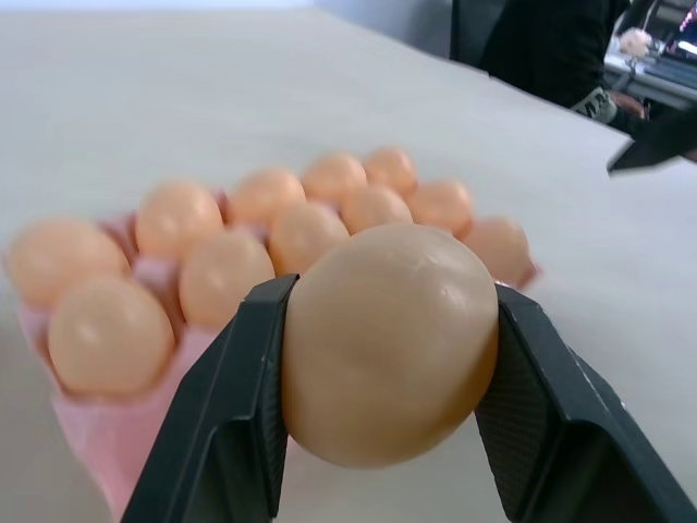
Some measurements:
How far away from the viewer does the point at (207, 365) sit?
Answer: ~6.7 centimeters.
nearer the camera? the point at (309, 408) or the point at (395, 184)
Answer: The point at (309, 408).
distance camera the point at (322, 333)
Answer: ~7.3 centimeters.
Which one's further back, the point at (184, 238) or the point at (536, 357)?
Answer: The point at (184, 238).
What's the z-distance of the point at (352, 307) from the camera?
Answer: ~7.3 centimeters.
